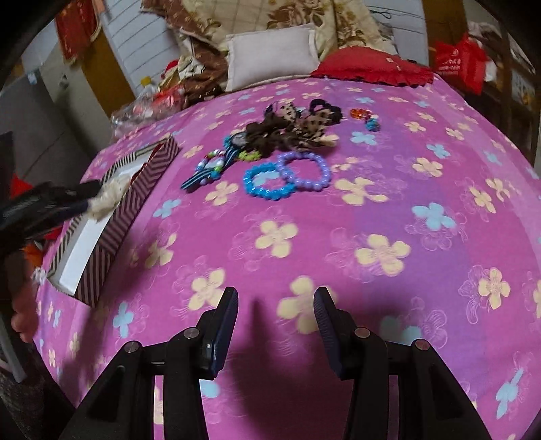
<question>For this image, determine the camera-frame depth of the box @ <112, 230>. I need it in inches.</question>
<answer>approx. 8.8 inches</answer>
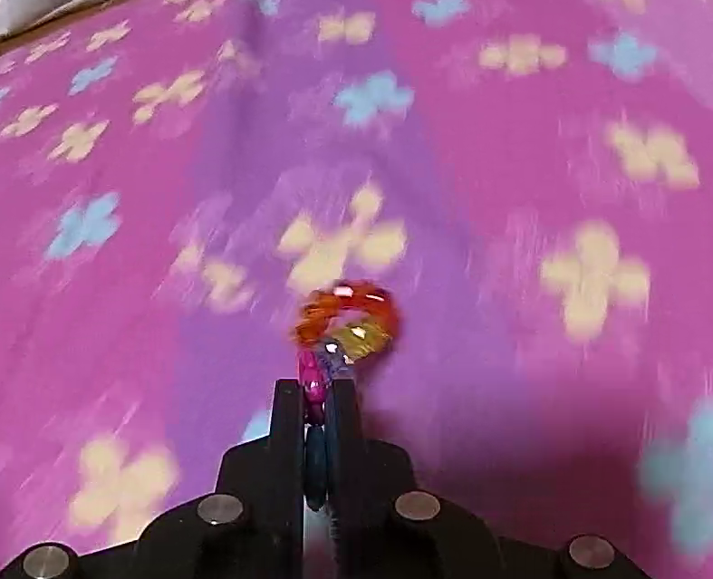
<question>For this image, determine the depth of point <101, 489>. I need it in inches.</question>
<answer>approx. 6.0 inches</answer>
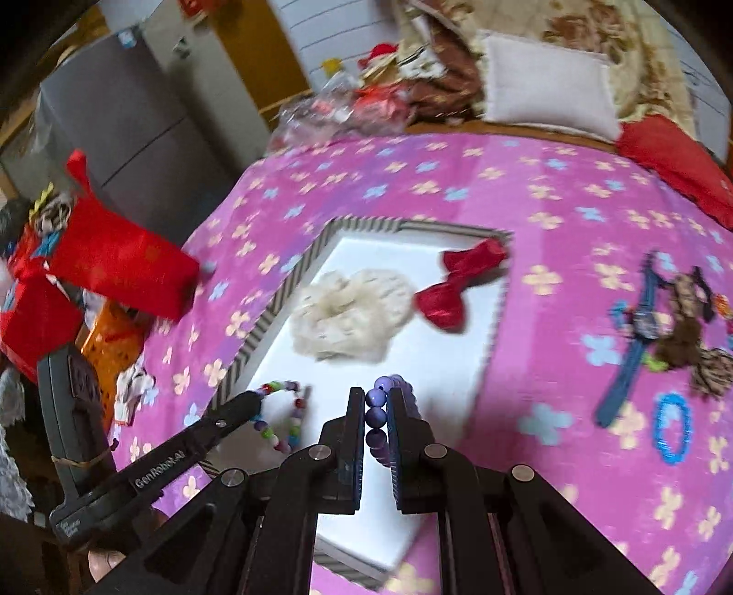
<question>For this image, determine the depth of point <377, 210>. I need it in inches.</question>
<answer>approx. 15.6 inches</answer>
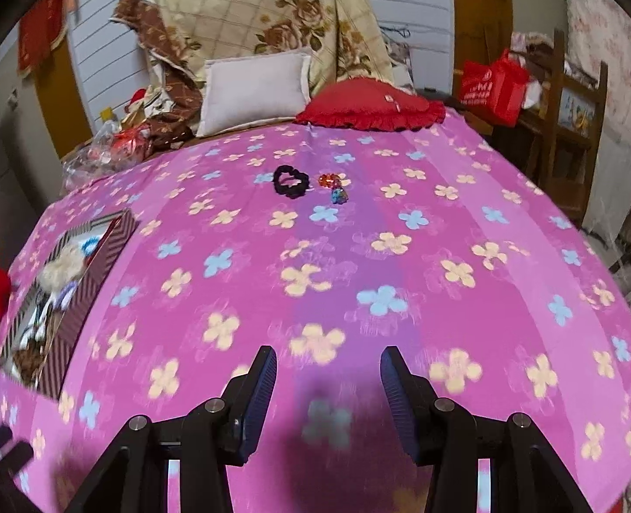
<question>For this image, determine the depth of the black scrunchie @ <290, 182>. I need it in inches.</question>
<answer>approx. 16.6 inches</answer>
